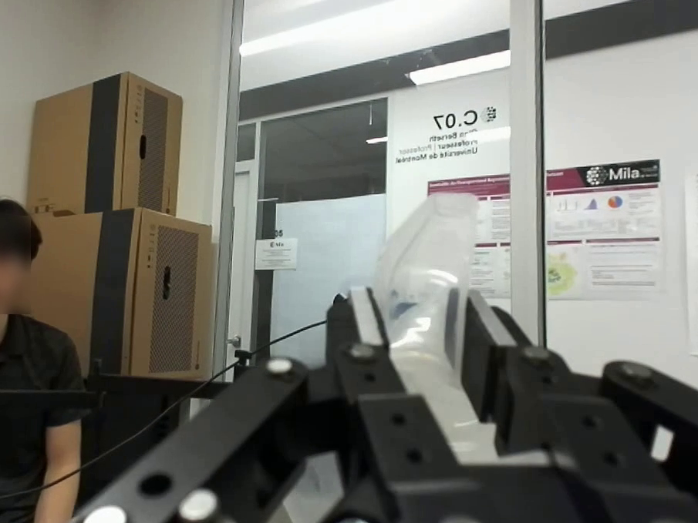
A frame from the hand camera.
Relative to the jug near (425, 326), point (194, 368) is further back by 2.53 metres.
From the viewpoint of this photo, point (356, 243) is 3.11 metres away.
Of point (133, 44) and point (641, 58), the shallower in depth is point (641, 58).
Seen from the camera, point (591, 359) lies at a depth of 2.37 metres.
